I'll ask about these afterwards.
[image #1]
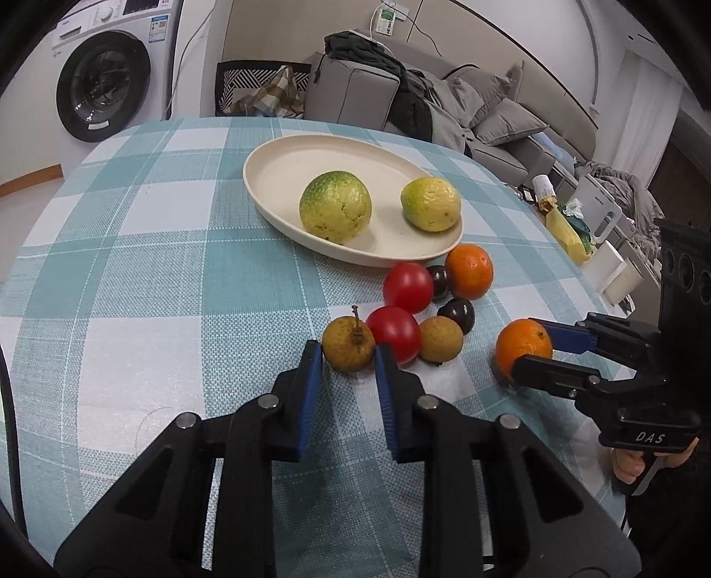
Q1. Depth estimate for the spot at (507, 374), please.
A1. The spot at (507, 374) sits about 136 mm away.

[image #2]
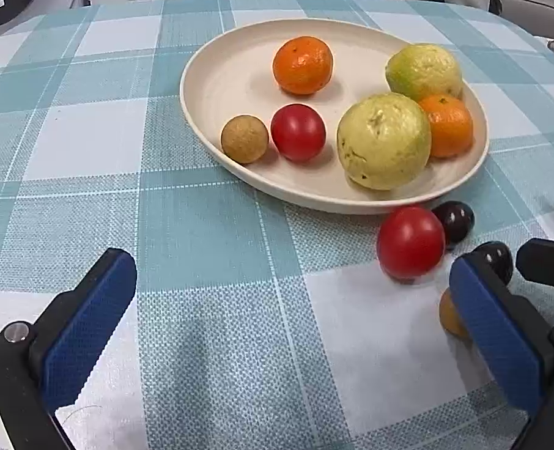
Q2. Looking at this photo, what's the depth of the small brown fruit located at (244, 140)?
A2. Depth: 185 mm.

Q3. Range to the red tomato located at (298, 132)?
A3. Estimated at 187 mm.

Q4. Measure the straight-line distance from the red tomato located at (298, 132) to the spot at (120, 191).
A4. Close to 100 mm.

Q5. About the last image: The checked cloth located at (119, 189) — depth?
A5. Close to 190 mm.

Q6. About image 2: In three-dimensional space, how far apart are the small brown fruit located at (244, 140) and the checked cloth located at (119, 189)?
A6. 73 mm or so.

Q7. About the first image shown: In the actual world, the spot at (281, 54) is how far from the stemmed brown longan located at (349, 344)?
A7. Roughly 1639 mm.

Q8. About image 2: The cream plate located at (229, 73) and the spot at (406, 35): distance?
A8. Somewhere around 206 mm.

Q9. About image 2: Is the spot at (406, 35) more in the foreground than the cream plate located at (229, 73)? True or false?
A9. false

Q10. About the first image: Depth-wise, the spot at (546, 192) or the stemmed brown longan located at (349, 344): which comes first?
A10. The stemmed brown longan located at (349, 344) is the nearer one.

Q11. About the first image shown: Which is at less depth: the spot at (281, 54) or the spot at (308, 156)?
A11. It's the spot at (308, 156).

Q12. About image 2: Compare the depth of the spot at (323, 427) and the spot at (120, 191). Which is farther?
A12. It's the spot at (120, 191).

